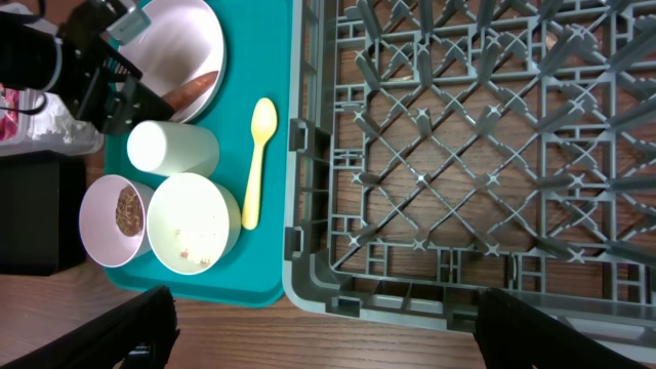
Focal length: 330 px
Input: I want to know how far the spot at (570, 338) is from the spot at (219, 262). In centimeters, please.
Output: Roughly 41.4 centimetres in a straight line.
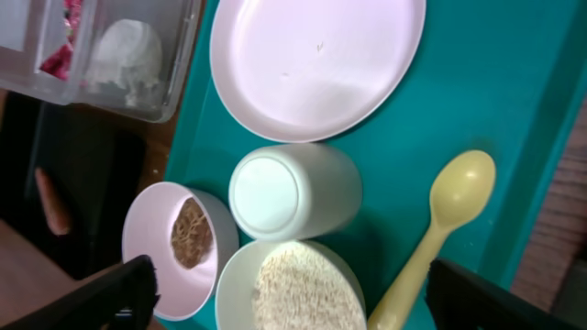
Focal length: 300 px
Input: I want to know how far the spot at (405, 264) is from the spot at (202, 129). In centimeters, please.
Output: Roughly 23.0 centimetres in a straight line.
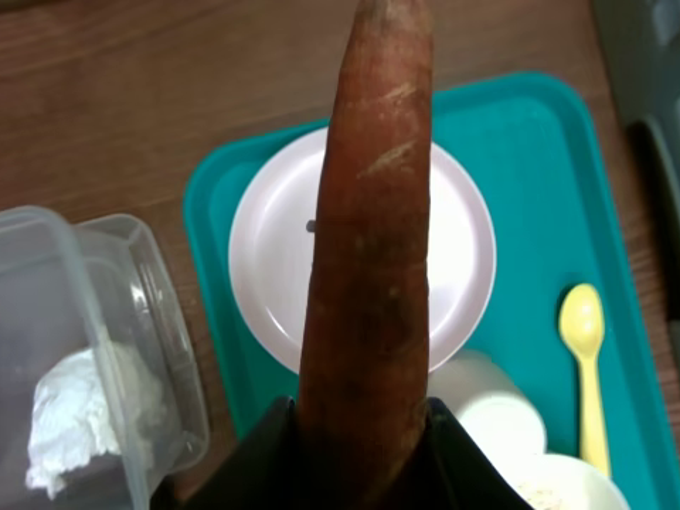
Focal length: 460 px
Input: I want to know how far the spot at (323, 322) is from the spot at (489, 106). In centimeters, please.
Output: Roughly 31.3 centimetres in a straight line.
